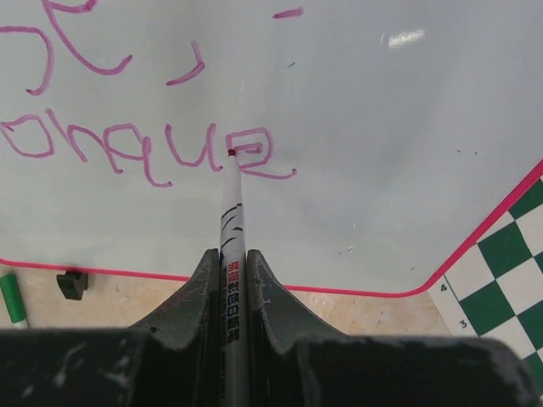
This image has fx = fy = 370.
Between the slim white marker at x=232, y=207 and the point at x=467, y=91, how far is it? Reply in plain English.
Somewhere around 10.6 centimeters.
What's the camera's distance to the slim white marker at x=232, y=207? Reply in plain English.
Close to 15.3 centimeters.
Looking at this photo, what's the depth of the point at x=127, y=96? Reply in plain English.
Close to 15.6 centimeters.
what depth is the point at x=275, y=58 at
Reply in plain English.
Estimated at 14.1 centimeters.
How far is the point at x=289, y=187 from the point at x=275, y=58? Reply in plain English.
About 7.7 centimeters.
Determine whether the point at x=467, y=91 or the point at x=395, y=194 is closer to the camera. Reply in plain English.
The point at x=467, y=91 sits closer.
